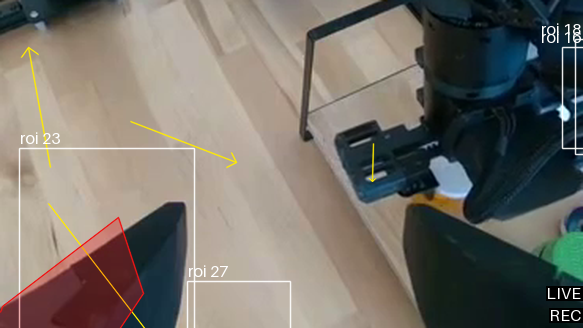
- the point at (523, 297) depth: 2.7 inches
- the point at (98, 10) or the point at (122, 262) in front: the point at (122, 262)
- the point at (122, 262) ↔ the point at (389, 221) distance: 16.8 inches
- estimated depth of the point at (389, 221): 19.0 inches
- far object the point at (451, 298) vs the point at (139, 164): the point at (139, 164)
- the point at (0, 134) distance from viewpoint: 21.7 inches
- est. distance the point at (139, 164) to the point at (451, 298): 19.5 inches
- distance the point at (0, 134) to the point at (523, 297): 23.8 inches
